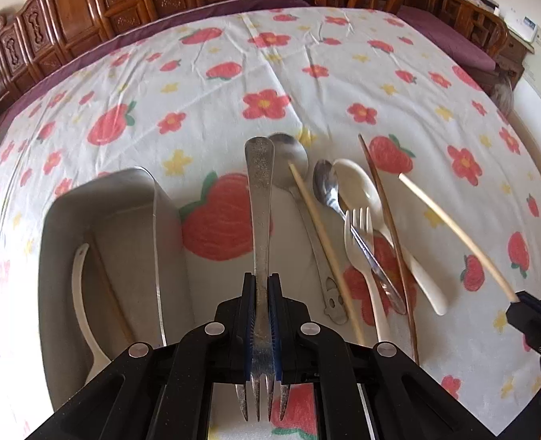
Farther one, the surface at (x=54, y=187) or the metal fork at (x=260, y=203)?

The surface at (x=54, y=187)

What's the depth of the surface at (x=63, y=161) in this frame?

Approx. 24.6 centimeters

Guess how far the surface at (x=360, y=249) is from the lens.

Approx. 18.2 centimeters

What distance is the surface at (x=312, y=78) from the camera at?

Approx. 27.3 centimeters

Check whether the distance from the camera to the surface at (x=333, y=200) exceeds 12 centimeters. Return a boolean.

True

